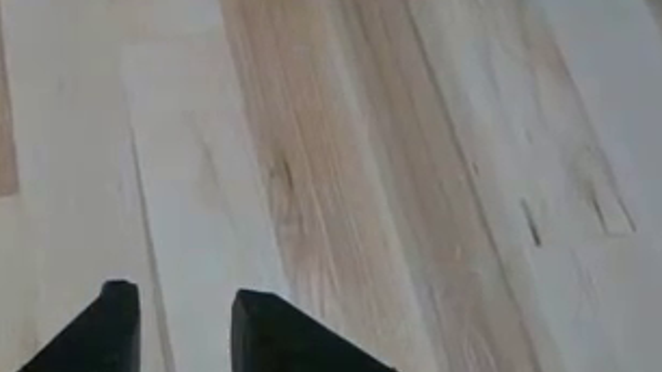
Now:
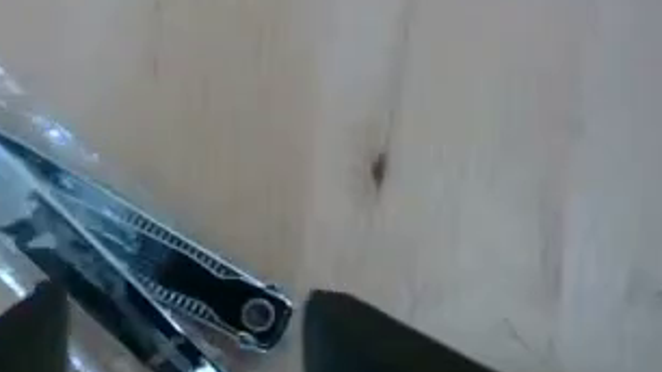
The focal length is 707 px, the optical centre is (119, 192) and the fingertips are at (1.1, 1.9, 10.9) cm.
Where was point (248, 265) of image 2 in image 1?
out of view
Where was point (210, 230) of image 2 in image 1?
out of view
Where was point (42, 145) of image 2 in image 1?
out of view
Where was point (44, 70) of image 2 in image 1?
out of view
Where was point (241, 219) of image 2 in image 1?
out of view
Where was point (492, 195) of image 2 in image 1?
[1, 343]
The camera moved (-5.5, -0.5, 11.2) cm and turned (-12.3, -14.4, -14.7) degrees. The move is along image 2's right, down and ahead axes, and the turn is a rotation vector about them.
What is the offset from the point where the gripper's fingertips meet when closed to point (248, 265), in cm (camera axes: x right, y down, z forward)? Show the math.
Match in image 1: out of view, so can't triangulate
Depth by eye ≈ 13.6 cm
Right of the camera = (x - centre x) * depth / focal length = (248 - 119) * 13.6 / 707 = 2.5 cm
Down from the camera = (y - centre y) * depth / focal length = (265 - 192) * 13.6 / 707 = 1.4 cm
Offset = (right, down, depth) - fingertips = (2.5, 1.4, 13.6) - (1.1, 1.9, 10.9) = (1.4, -0.5, 2.7) cm
Is that point where the fingertips would close? no
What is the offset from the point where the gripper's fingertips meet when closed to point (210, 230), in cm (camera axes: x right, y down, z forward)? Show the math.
Match in image 1: out of view, so can't triangulate
Depth by eye ≈ 13.9 cm
Right of the camera = (x - centre x) * depth / focal length = (210 - 119) * 13.9 / 707 = 1.8 cm
Down from the camera = (y - centre y) * depth / focal length = (230 - 192) * 13.9 / 707 = 0.7 cm
Offset = (right, down, depth) - fingertips = (1.8, 0.7, 13.9) - (1.1, 1.9, 10.9) = (0.7, -1.2, 3.0) cm
Is that point where the fingertips would close? no
